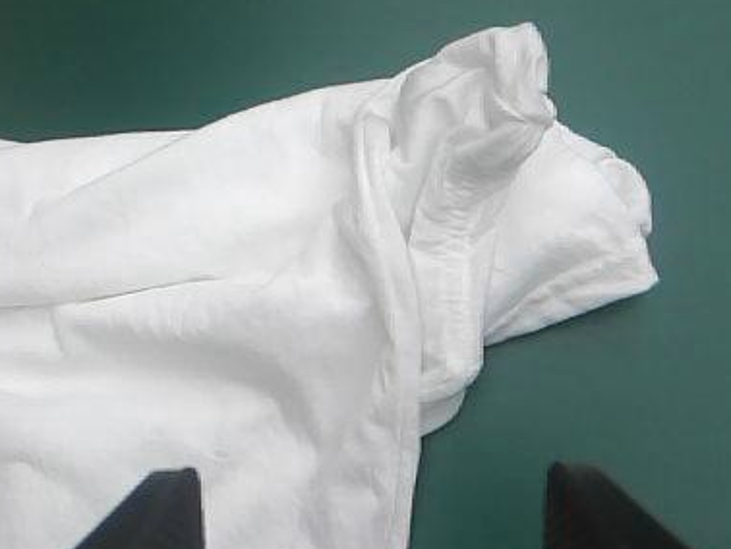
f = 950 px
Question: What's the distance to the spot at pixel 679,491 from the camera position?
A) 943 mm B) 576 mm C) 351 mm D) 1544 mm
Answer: C) 351 mm

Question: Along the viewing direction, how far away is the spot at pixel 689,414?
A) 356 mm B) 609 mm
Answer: A) 356 mm

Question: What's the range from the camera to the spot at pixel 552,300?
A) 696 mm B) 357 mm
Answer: B) 357 mm

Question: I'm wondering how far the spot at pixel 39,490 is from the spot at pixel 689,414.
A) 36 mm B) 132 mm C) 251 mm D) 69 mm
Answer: C) 251 mm

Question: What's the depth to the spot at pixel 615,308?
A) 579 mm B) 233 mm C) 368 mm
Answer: C) 368 mm

